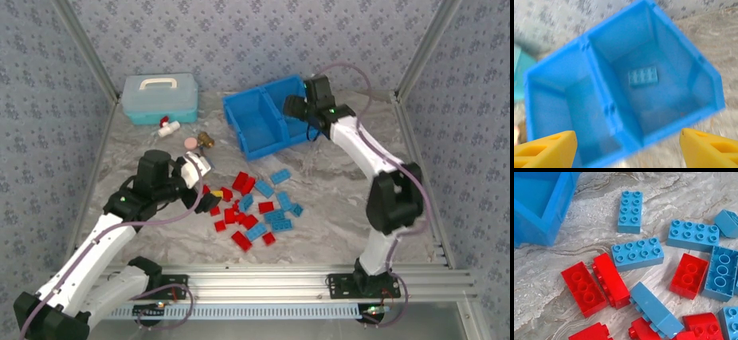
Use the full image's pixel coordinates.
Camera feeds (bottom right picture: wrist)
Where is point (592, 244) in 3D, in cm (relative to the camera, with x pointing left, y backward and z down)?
(4.8, -36.4, -1.7)

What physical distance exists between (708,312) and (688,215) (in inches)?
5.91

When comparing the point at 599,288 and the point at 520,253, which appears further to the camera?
the point at 520,253

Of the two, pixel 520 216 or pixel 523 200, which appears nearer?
pixel 520 216

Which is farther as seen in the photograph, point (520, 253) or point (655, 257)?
point (520, 253)

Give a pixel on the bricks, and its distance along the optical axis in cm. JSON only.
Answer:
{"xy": [652, 311], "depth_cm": 26.3}

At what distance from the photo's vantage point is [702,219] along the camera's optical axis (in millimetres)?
382

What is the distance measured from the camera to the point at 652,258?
32.8 cm

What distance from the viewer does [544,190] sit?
0.415 metres

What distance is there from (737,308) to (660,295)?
0.286 feet

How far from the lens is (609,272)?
0.305 metres

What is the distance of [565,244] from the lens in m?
0.364

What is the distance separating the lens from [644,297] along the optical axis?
11.04 inches

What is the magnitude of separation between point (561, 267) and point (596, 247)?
0.182 feet

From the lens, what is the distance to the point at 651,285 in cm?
33.0

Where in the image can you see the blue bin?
(529, 202)

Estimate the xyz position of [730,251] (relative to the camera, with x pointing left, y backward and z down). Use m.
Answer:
(-0.129, -0.330, -0.005)

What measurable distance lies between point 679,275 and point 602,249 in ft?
0.366

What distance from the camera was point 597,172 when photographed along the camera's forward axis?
0.438 meters
